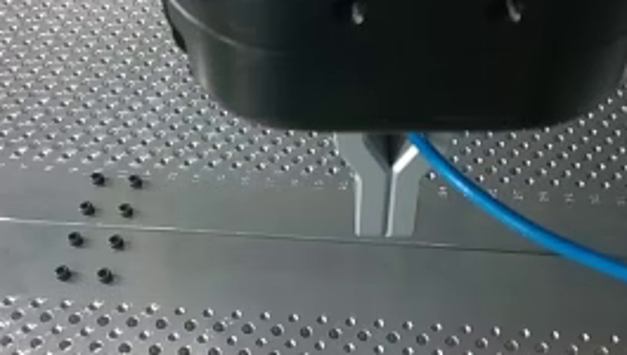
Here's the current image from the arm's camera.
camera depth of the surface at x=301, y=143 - 61 centimetres
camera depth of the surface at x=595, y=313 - 50 centimetres
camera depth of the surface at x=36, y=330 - 49 centimetres
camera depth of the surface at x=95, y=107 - 64 centimetres
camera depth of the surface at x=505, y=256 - 53 centimetres
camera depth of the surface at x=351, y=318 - 50 centimetres
